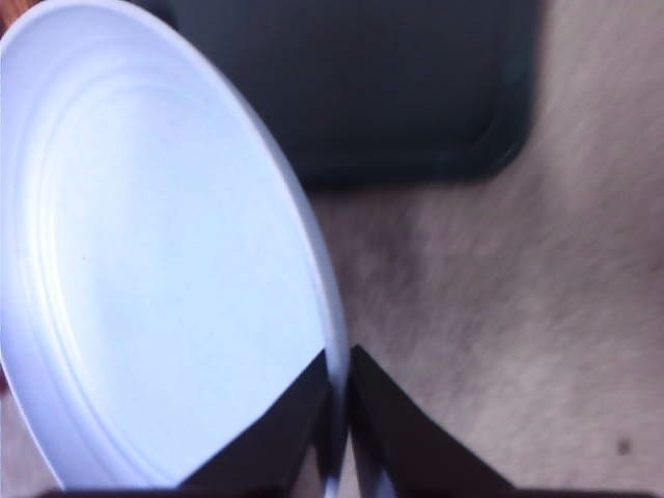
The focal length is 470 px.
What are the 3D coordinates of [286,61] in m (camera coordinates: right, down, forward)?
(-0.027, -0.093, 0.236)

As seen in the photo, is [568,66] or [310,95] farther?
[310,95]

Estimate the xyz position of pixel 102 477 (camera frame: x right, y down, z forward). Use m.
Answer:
(-0.102, 0.098, 0.201)

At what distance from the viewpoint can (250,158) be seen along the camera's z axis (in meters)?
0.12

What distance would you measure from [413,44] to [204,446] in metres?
0.18

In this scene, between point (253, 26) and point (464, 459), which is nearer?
point (464, 459)

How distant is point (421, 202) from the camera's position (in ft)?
0.66

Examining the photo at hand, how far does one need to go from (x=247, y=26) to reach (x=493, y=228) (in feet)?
0.56

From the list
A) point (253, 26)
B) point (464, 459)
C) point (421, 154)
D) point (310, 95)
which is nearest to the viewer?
point (464, 459)

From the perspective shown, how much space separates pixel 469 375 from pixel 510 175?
0.260ft

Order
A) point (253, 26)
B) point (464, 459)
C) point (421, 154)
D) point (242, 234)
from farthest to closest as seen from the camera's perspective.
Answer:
point (253, 26) → point (421, 154) → point (242, 234) → point (464, 459)

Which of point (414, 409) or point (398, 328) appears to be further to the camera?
point (398, 328)

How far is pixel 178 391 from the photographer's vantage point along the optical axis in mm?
181

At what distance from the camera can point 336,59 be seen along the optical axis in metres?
0.22

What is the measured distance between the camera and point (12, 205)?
206 millimetres

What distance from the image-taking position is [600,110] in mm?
168

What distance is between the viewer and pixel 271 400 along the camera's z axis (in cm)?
14.5

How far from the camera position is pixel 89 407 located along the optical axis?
0.21 meters

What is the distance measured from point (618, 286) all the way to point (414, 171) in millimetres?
86

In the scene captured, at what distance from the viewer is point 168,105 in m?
0.14

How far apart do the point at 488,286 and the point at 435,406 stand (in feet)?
0.17

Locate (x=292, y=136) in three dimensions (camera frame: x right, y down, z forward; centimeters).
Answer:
(-2.4, -5.5, 23.2)

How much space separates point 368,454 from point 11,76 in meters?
0.17
